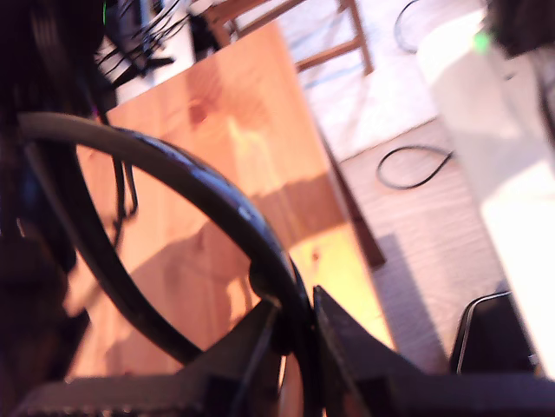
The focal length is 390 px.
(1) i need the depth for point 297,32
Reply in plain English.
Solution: That's 146.0 centimetres.
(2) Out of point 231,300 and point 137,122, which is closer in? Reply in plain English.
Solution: Going with point 231,300.
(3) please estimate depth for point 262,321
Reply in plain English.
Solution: Depth: 10.5 centimetres.
